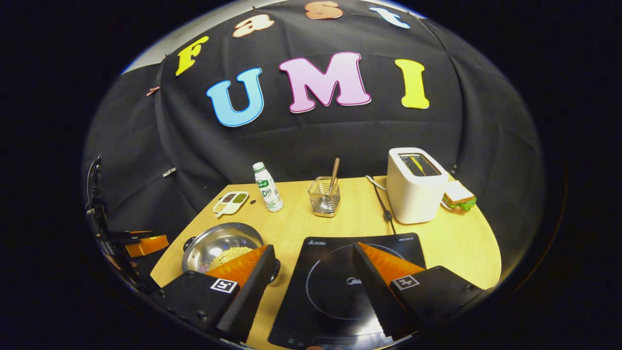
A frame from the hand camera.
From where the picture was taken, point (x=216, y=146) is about 0.756 m away.
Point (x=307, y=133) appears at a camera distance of 0.706 m.
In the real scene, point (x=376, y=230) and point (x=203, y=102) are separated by 1.046 m, point to point.
